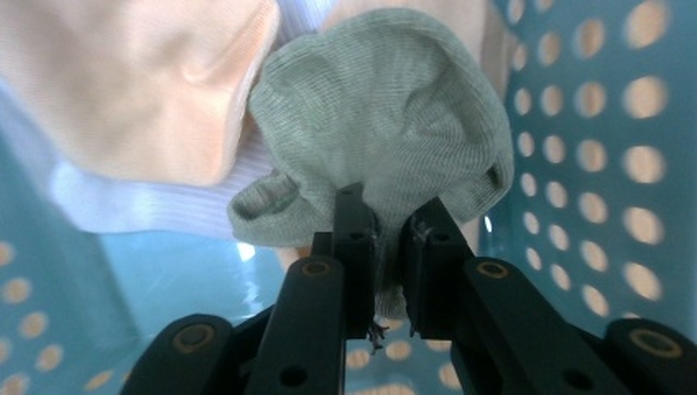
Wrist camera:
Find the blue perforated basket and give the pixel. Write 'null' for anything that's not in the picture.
x=594, y=165

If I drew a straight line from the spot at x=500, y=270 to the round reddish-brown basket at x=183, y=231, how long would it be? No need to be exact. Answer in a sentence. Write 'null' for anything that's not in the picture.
null

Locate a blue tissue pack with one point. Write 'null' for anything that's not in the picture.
null

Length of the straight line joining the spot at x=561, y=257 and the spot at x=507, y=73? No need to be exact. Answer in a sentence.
Measured in 3D, the distance from the spot at x=561, y=257 to the spot at x=507, y=73 is 6 cm.

